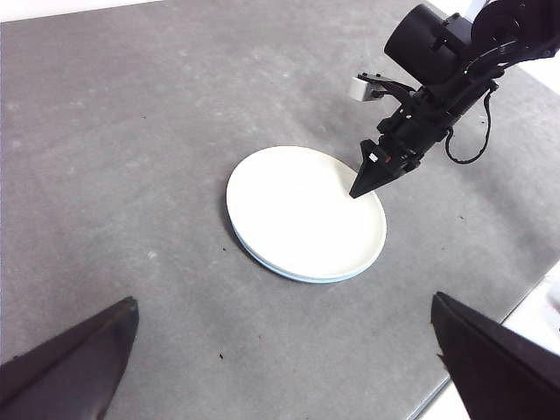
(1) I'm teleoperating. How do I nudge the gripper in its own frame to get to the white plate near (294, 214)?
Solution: right by 9 millimeters, down by 111 millimeters and forward by 365 millimeters
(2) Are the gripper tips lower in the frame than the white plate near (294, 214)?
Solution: yes
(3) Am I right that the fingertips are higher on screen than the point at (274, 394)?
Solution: yes
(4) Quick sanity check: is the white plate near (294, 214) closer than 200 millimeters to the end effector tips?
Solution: no
